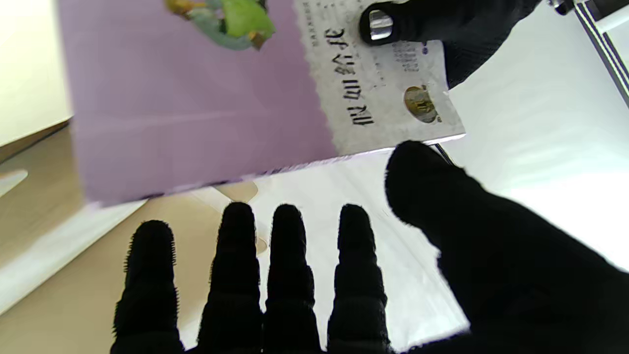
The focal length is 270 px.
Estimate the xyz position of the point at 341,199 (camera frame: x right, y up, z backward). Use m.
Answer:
(0.095, -0.059, -0.684)

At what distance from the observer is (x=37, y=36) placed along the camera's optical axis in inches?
9.90

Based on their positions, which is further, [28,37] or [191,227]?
[191,227]

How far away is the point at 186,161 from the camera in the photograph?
10.4cm

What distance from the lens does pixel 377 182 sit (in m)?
0.784

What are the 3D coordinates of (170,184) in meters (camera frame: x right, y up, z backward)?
(-0.050, -0.003, -0.101)

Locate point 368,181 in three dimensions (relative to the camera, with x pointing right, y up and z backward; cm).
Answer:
(18.2, -1.3, -76.6)

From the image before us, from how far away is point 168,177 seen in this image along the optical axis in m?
0.101

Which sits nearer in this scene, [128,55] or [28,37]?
[128,55]

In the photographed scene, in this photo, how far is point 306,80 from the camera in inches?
5.48

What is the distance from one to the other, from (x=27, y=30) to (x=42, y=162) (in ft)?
0.838

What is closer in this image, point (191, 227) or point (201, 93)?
point (201, 93)

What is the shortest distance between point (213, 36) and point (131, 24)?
1.24 inches

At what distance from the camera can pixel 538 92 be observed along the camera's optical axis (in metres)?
0.990

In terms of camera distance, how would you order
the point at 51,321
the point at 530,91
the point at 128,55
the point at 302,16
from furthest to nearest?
the point at 530,91, the point at 51,321, the point at 302,16, the point at 128,55

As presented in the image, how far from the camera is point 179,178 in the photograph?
10.2cm

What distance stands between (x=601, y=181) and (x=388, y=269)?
993 millimetres

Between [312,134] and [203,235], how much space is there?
1.409ft

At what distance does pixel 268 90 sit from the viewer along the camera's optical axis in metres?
0.128

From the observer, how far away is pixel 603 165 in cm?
97.4

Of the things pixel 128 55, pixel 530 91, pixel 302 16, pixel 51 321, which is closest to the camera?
pixel 128 55

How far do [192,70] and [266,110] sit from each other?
3.5cm
